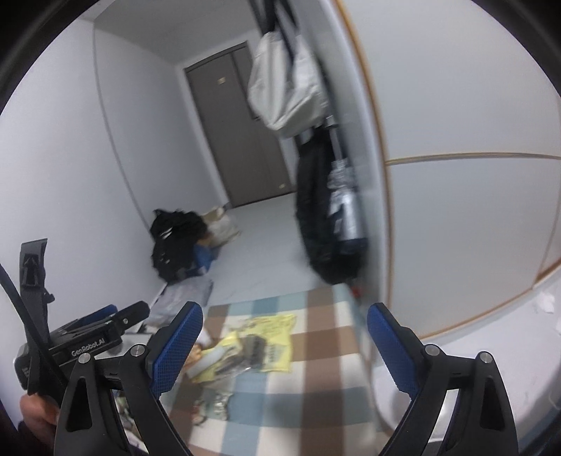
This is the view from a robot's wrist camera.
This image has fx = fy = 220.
Kindly provide the distance between the spot at pixel (317, 406) and the spot at pixel (158, 353). I need it in mm. Tell me briefly.
Estimated: 296 millimetres.
Kindly provide the distance between the spot at pixel (331, 415) and the spot at pixel (260, 223). I need it in mm. Tell me briefly.
Estimated: 1870 millimetres.
Kindly provide the distance between the spot at pixel (287, 246) and the spot at pixel (133, 218). I need it in mm. Tell me briefly.
Estimated: 1104 millimetres.
Check whether the spot at pixel (133, 218) lies at a greater depth than the spot at pixel (331, 415). (Y/N)
Y
Given the spot at pixel (391, 328) and the spot at pixel (287, 246), return the one closer to the camera. Tell me briefly.
It's the spot at pixel (391, 328).
